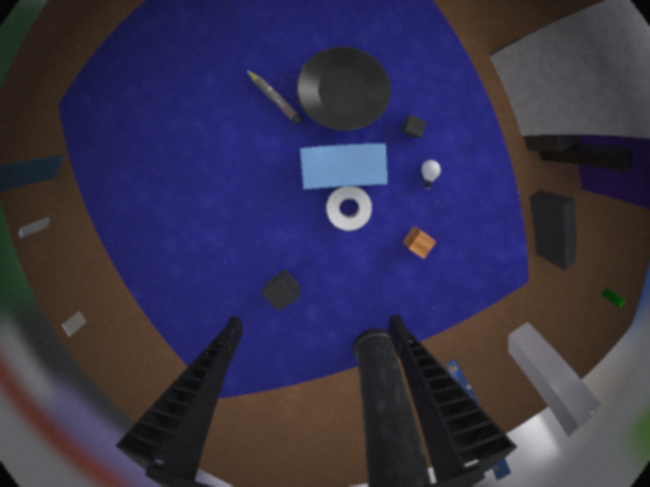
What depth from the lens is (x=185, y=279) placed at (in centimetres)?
43.7

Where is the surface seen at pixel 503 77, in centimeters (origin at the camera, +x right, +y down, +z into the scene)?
(104.4, -97.0, 91.1)

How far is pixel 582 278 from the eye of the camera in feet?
4.443

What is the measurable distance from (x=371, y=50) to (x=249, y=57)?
20.0 cm

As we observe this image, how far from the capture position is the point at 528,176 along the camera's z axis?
112.6cm

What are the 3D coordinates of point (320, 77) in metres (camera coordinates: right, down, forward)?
(-0.007, -0.256, 0.316)

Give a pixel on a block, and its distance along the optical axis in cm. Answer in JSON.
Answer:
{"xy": [344, 165], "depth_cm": 32.1}

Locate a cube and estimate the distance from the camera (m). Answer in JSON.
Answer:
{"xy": [281, 289], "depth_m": 0.386}

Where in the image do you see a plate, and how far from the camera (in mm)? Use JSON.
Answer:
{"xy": [343, 88], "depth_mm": 321}

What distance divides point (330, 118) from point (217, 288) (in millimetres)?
369

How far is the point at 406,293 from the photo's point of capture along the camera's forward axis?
43.5 centimetres

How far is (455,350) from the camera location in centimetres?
154.9

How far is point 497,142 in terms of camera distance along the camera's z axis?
338 millimetres

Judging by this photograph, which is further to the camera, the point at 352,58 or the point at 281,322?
the point at 281,322

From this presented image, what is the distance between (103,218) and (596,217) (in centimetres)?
302.4

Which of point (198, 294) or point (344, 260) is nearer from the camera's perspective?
point (344, 260)

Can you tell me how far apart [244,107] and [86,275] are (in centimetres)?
237.5

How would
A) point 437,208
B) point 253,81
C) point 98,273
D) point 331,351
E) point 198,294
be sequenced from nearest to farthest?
1. point 253,81
2. point 437,208
3. point 198,294
4. point 331,351
5. point 98,273

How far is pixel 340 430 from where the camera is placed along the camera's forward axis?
1.915m

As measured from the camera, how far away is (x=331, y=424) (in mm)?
1871

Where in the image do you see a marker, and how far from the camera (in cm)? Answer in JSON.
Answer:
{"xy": [277, 99], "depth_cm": 32.0}

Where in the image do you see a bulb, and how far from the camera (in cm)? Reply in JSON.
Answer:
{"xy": [429, 173], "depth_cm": 33.8}
